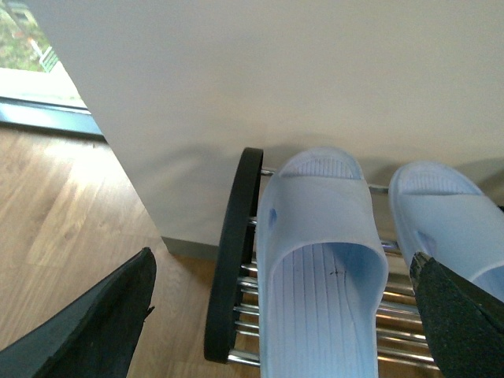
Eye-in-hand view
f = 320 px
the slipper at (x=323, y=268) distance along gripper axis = 12 cm
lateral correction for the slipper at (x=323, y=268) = right
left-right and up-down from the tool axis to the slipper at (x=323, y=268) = 5 cm right, then 12 cm down
